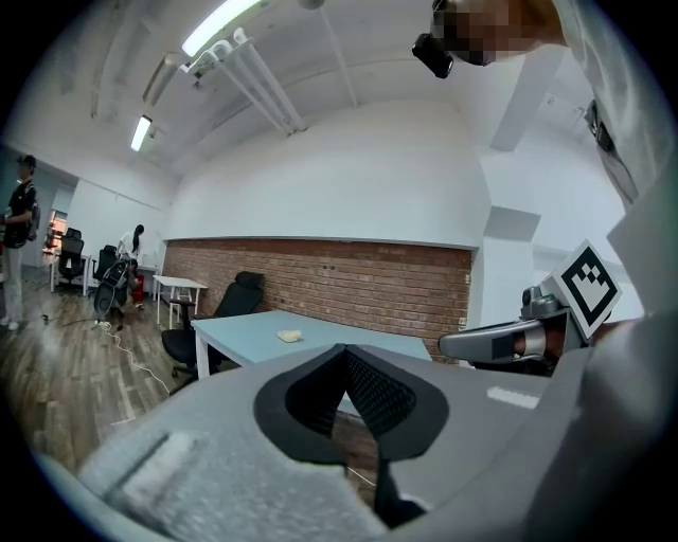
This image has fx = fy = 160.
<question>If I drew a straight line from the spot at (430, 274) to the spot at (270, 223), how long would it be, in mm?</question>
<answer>1431 mm</answer>
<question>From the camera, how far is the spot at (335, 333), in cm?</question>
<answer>96.2 cm</answer>
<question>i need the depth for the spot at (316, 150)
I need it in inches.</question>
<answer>54.4 in</answer>
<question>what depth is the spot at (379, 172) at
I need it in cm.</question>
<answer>114.2 cm</answer>
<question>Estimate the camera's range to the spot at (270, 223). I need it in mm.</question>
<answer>1399 mm</answer>
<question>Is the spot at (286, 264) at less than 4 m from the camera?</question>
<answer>Yes</answer>
